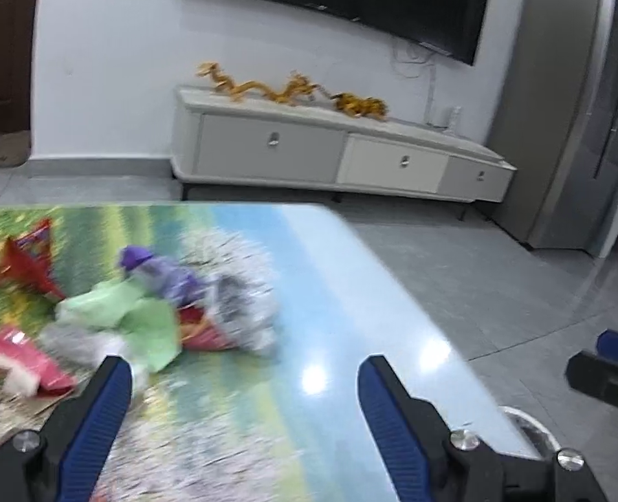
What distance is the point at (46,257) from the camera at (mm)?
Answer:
I'd say 282 mm.
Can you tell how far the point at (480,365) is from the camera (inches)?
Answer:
Looks like 43.5 in.
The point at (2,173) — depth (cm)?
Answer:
I'd estimate 133.7 cm.
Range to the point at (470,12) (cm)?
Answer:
The point at (470,12) sits about 166.5 cm away.
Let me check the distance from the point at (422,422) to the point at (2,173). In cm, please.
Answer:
About 188.5 cm, straight-line.
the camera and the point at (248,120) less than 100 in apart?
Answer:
yes
